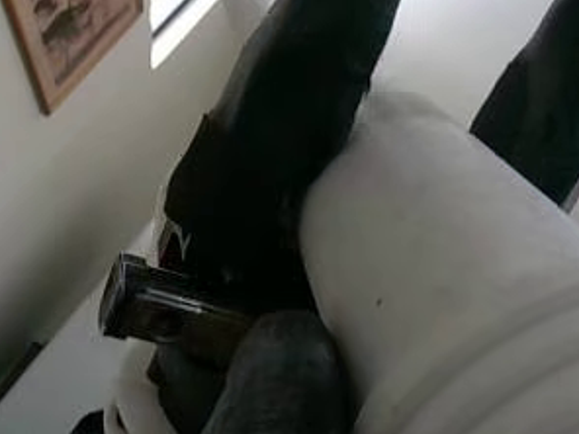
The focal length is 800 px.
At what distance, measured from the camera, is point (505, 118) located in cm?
14.6

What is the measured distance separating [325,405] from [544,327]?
0.021 meters

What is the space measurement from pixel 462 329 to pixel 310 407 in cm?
1.6

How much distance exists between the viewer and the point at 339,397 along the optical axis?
7.5cm

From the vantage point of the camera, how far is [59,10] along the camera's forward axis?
1.234m

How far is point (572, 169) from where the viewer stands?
5.55 inches

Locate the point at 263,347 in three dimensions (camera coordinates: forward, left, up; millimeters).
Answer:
(80, 3, -13)

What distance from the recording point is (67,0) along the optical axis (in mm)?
1235

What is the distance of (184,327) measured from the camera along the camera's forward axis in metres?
0.129

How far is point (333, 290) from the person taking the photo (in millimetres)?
93

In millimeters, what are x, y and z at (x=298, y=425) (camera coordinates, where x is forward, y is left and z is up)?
(71, -1, -19)

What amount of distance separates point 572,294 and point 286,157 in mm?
54

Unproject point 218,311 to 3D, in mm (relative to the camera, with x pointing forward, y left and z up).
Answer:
(128, 11, -15)

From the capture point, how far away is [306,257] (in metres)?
0.111

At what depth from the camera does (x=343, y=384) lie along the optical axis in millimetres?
80
